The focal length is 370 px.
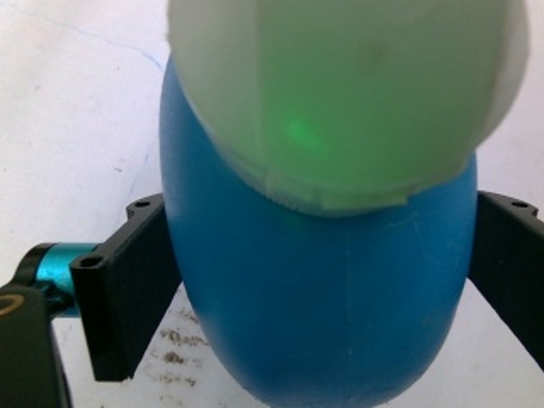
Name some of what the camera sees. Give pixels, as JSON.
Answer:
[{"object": "blue pump bottle", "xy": [318, 306]}]

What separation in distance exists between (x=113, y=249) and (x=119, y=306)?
0.037 ft

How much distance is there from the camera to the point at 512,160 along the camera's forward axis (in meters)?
0.223

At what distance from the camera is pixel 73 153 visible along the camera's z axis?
0.228m

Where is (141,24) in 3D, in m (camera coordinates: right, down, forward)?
(-0.084, -0.116, 0.242)

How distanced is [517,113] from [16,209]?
1.033ft

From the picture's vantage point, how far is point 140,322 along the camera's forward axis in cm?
8.0

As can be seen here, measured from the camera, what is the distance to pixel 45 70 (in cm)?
23.8

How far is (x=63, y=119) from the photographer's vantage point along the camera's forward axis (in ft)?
0.761

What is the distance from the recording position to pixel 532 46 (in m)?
0.234

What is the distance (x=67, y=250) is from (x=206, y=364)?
0.147 metres

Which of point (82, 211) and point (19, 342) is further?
point (82, 211)

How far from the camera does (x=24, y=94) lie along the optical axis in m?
0.235

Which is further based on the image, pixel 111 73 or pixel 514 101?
pixel 111 73

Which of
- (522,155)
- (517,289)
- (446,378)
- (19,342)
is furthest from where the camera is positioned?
(522,155)

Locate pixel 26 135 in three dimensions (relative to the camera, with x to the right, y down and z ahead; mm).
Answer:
(-148, -42, 231)

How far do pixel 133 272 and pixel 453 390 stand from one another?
201 millimetres

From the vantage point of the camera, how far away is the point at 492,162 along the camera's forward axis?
8.80 inches
